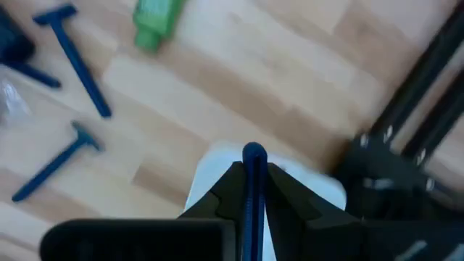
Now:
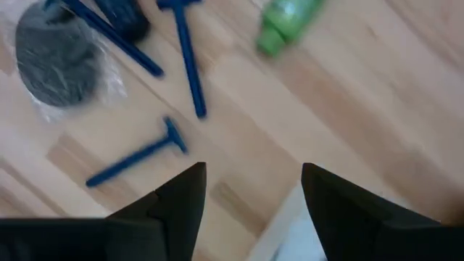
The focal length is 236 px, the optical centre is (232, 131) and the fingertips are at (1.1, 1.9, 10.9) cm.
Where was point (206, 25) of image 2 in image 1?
[88, 33]
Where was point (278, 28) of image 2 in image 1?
[149, 28]
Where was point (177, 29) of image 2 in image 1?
[59, 42]
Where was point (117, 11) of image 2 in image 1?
out of view
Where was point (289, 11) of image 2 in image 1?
[154, 13]
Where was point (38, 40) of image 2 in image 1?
out of view
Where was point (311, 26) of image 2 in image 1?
[182, 20]
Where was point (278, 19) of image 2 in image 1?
[147, 20]
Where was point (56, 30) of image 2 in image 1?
out of view
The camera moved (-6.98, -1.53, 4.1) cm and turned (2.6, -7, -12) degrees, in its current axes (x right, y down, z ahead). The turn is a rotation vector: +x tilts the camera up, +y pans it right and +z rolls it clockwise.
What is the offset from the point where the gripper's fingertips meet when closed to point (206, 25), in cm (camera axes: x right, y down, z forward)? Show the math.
In image 1: (88, 33)
Lens distortion: small
With the camera's turn undone = (88, 33) rotated by (-2.6, 7, 12) degrees = (147, 28)
Disparity in x = 147 - 206 = -59 px
Pixels from centre = 147 - 232 = -85 px
Depth = (focal length * move right - pixels from centre * move ahead) / disparity = (236 * (-6.98) - (-85) * 4.1) / (-59) = (-1647.28 - (-348.5)) / (-59) = -1298.78 / (-59) = 22.0 cm
Right of the camera = (x - centre x) * depth / focal length = (206 - 232) * 22.0 / 236 = -2.4 cm
Down from the camera = (y - centre y) * depth / focal length = (25 - 131) * 22.0 / 236 = -9.9 cm
Offset = (right, down, depth) - fingertips = (-2.4, -9.9, 22.0) - (1.1, 1.9, 10.9) = (-3.5, -11.8, 11.1) cm
Between the fingers? no
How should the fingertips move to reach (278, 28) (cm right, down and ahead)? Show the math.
In image 1: (149, 28)
Lens distortion: small
With the camera's turn undone = (149, 28) rotated by (-2.6, 7, 12) degrees = (202, 32)
Disparity in x = 202 - 278 = -76 px
Pixels from centre = 202 - 232 = -30 px
Depth = (focal length * move right - pixels from centre * move ahead) / disparity = (236 * (-6.98) - (-30) * 4.1) / (-76) = (-1647.28 - (-123)) / (-76) = -1524.28 / (-76) = 20.1 cm
Right of the camera = (x - centre x) * depth / focal length = (278 - 232) * 20.1 / 236 = 3.9 cm
Down from the camera = (y - centre y) * depth / focal length = (28 - 131) * 20.1 / 236 = -8.8 cm
Offset = (right, down, depth) - fingertips = (3.9, -8.8, 20.1) - (1.1, 1.9, 10.9) = (2.8, -10.7, 9.2) cm
Between the fingers? no
